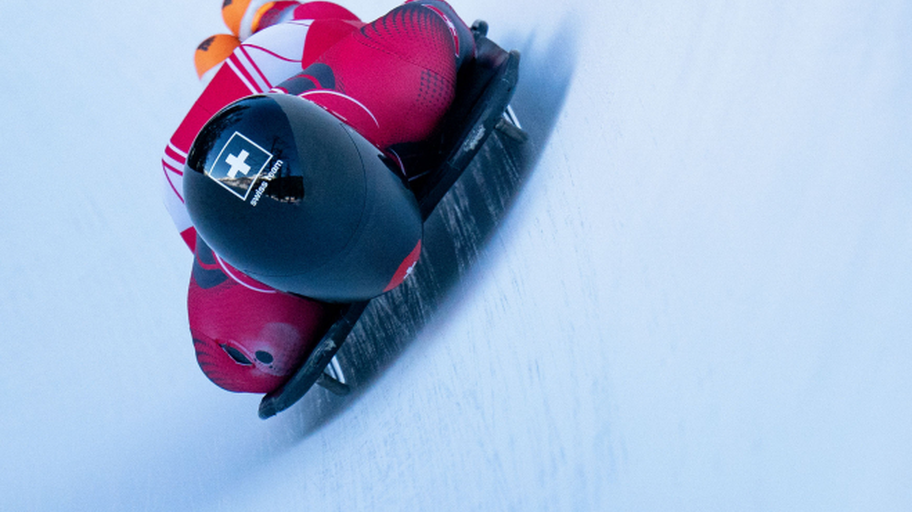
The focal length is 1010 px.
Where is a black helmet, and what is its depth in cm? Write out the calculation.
Position in the image: (299, 199)
Edges: (197, 136), (410, 266)
Size in pixels = √((410 − 197)² + (266 − 136)²) = 250 px
Actual size ≈ 25.2 cm
Distance = focal length × actual size ÷ size in pixels = 1010 × 25.2 ÷ 250 = 101.8 cm
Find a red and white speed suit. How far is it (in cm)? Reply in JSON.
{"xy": [345, 85], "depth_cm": 125.4}
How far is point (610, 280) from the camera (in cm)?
110.7
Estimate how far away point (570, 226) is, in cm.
121.2
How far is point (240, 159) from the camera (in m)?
0.980
